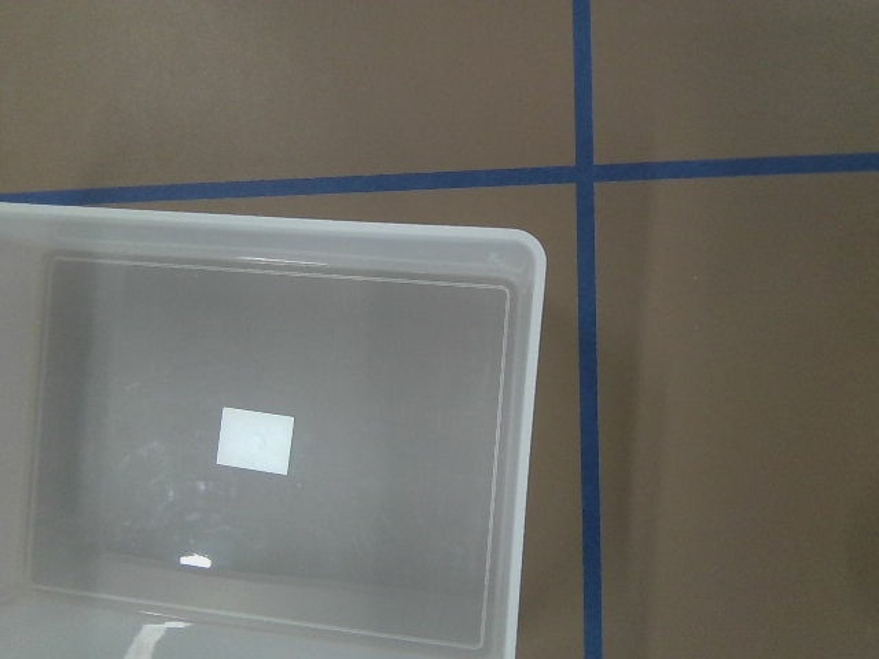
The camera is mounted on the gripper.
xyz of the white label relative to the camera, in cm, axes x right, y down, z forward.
(-11.2, 6.4, 38.7)
